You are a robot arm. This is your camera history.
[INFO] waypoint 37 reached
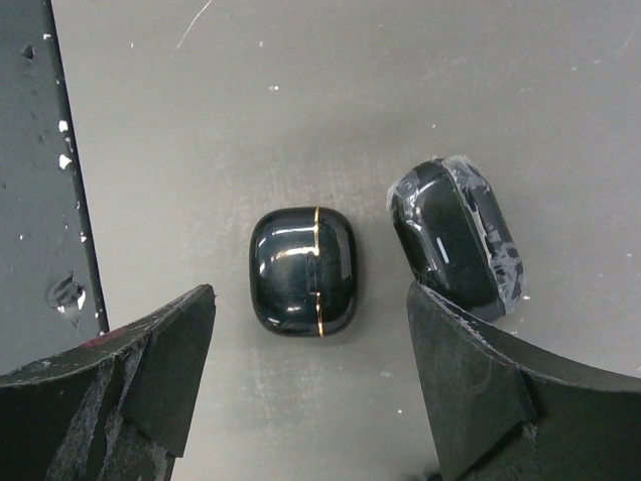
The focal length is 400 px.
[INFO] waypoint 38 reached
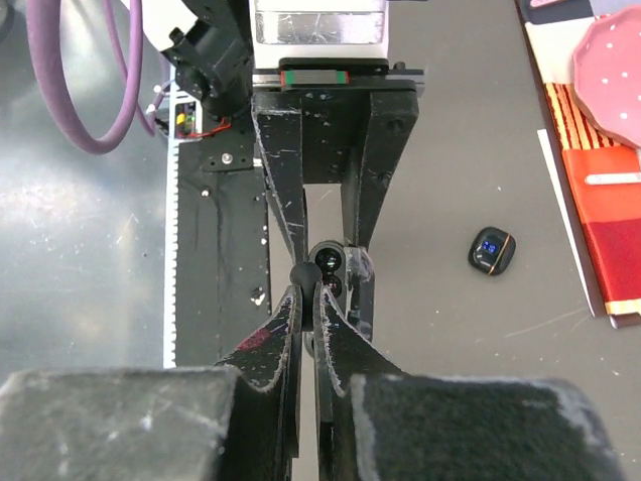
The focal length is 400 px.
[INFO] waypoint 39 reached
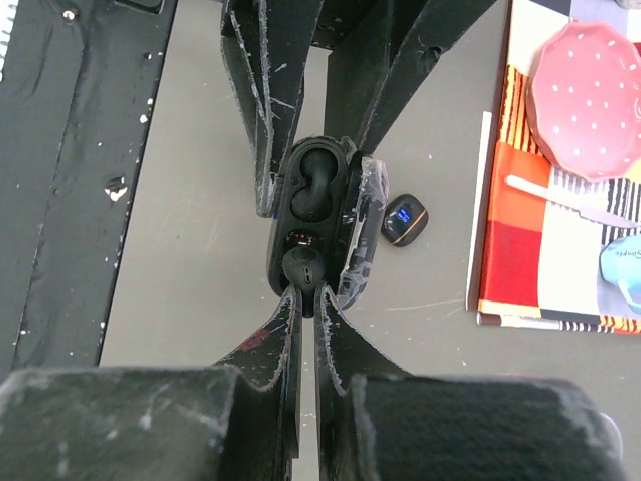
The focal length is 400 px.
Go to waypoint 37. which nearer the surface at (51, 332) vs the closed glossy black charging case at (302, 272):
The closed glossy black charging case at (302, 272)
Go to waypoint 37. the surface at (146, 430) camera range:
90 mm
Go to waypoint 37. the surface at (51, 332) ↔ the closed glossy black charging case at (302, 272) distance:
133 mm
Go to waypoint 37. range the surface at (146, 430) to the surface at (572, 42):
204 mm
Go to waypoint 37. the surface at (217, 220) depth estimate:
181 mm
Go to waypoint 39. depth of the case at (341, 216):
151 mm
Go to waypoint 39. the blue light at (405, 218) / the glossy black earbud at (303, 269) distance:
278 mm
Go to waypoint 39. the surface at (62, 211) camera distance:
330 mm
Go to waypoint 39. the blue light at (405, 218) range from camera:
403 mm
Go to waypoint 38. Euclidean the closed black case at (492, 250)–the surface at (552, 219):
94 mm
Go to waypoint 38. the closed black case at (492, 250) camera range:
439 mm
